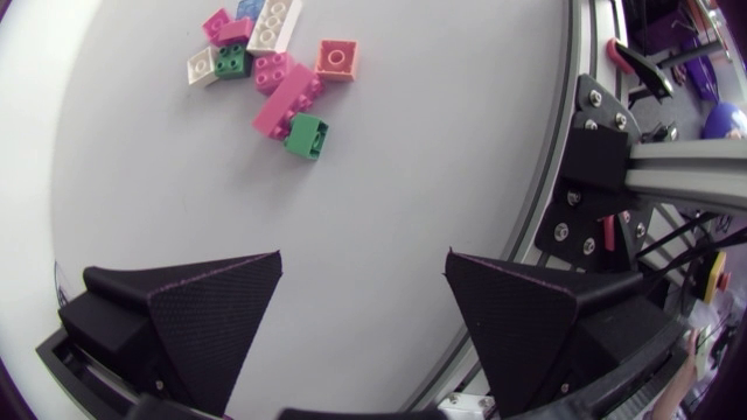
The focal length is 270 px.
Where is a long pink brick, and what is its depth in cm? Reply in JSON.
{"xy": [299, 89], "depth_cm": 19.2}
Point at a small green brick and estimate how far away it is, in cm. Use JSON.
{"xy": [305, 141], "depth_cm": 19.2}
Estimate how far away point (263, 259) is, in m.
0.093
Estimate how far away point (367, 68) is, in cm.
21.3
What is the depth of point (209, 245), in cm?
24.2
